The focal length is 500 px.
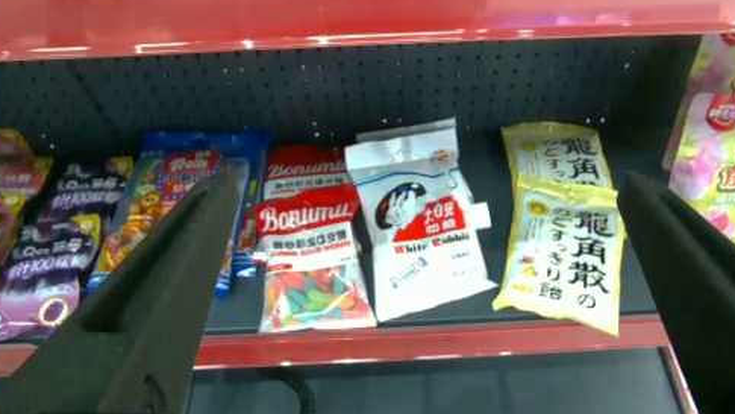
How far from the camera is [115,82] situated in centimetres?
63.2

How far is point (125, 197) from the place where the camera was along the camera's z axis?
623 mm

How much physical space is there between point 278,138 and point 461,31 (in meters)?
0.52

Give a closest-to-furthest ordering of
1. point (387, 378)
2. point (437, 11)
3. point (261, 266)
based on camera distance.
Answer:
point (437, 11), point (261, 266), point (387, 378)

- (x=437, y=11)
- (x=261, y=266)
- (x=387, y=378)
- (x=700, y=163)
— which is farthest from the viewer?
(x=387, y=378)

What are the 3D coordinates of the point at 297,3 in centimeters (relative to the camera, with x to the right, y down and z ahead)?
(-2.9, -8.6, 21.3)

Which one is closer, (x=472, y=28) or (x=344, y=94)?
(x=472, y=28)

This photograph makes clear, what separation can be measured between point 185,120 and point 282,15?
0.51 metres

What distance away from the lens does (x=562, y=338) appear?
21.26 inches

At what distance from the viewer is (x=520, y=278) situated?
0.54 m

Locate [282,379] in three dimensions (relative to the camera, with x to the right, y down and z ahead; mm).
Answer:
(-150, 308, 896)

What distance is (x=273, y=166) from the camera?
676mm

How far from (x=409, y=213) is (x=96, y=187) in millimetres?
412

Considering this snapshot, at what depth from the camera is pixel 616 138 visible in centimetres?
67.6

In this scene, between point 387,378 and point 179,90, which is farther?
point 387,378

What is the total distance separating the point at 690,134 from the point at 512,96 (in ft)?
0.74

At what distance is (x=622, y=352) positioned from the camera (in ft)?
2.93

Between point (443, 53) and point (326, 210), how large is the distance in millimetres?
233

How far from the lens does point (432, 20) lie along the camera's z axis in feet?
0.71

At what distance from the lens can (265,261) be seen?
0.59m

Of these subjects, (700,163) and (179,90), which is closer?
(700,163)

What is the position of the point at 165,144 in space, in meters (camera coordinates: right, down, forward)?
(-0.267, -0.082, 0.673)

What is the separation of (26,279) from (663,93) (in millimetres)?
815
